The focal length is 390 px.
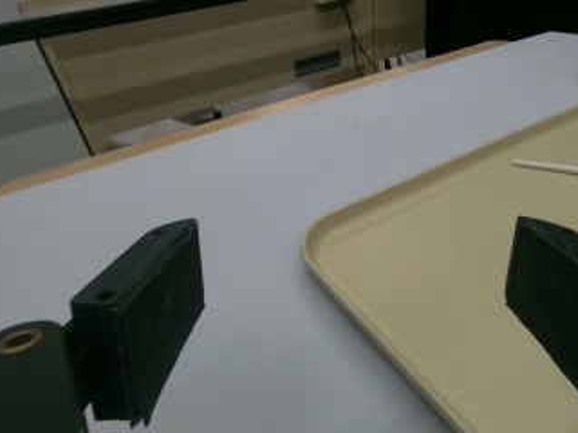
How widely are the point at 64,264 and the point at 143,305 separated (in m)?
0.238

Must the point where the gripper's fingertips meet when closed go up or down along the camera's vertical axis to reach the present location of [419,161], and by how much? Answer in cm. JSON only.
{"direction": "up", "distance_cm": 5.3}

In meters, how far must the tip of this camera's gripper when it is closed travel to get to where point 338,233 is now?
0.138

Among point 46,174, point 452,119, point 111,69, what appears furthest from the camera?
point 111,69

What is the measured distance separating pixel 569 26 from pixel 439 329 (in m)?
1.161

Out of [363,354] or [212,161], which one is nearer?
[363,354]

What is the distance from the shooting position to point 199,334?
0.204 meters

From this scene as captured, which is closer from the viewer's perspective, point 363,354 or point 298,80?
point 363,354

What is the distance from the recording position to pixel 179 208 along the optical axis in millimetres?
311

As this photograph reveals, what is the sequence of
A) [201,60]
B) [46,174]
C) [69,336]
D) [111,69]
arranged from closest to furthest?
[69,336], [46,174], [111,69], [201,60]

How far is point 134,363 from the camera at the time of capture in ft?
0.222

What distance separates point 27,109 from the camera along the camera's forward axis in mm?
1159

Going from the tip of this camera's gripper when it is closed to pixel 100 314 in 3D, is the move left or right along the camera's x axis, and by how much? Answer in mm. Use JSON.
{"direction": "left", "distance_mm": 47}

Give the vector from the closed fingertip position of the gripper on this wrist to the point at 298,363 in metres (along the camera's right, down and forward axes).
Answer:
(-0.012, 0.060, 0.067)

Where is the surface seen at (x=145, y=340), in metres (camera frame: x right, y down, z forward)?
(-0.025, 0.022, 0.071)

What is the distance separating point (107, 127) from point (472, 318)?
1.351 meters

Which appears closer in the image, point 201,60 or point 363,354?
point 363,354

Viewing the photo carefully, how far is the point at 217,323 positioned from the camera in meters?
0.207

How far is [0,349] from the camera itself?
6.1cm

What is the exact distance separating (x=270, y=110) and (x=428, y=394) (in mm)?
447

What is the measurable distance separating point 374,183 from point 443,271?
107 millimetres

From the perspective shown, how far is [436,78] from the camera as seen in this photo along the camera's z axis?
486 millimetres

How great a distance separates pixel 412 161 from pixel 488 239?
11.2 centimetres

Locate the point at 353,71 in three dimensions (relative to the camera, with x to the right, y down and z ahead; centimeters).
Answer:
(26.2, -59.2, 158.0)

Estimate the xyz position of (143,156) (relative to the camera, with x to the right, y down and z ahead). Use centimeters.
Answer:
(-14.7, -6.2, 40.7)

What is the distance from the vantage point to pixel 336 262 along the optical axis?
9.03 inches

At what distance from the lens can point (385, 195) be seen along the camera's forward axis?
0.265m
